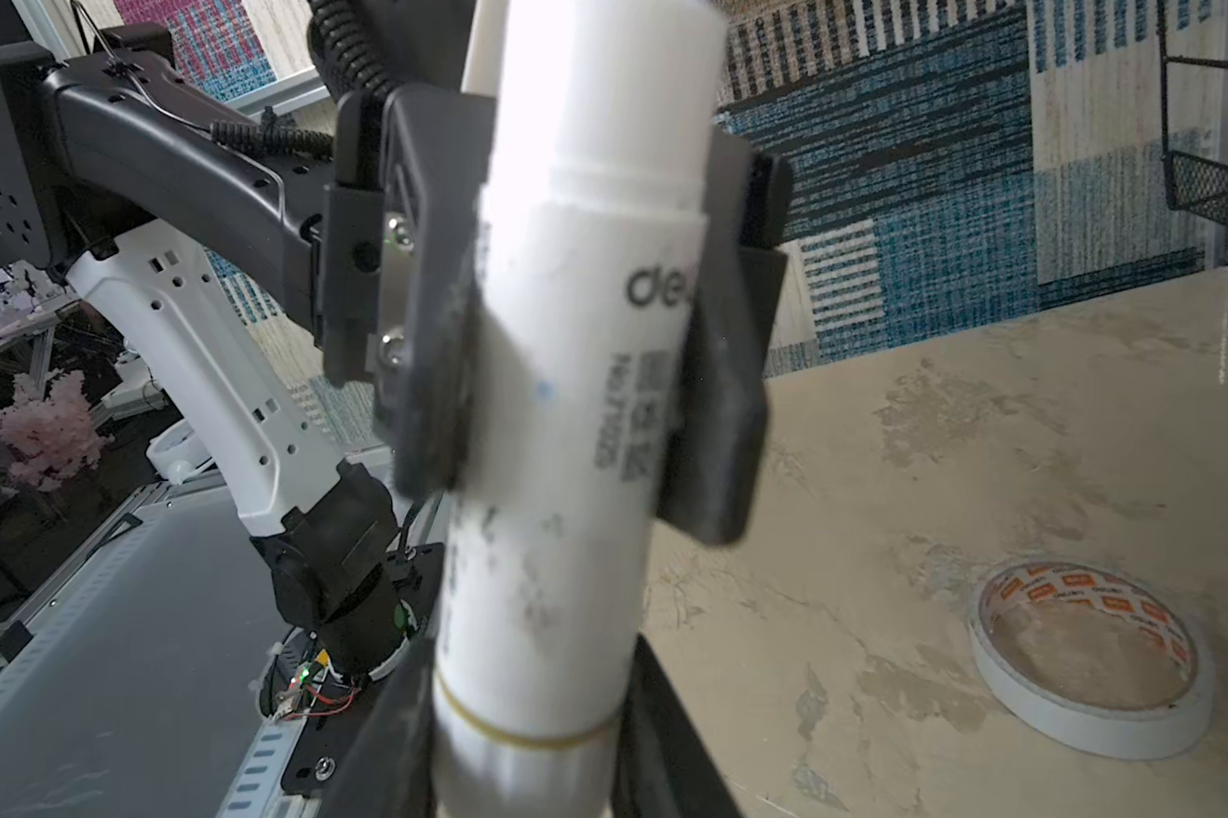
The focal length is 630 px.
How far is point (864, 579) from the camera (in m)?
0.400
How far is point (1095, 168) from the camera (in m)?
0.575
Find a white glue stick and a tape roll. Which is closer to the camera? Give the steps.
White glue stick: at (590, 234), depth ~ 5.9 cm
Tape roll: at (1125, 734), depth ~ 27.4 cm
Depths: 5.9 < 27.4
Closer to the camera: white glue stick
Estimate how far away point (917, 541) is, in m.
0.409
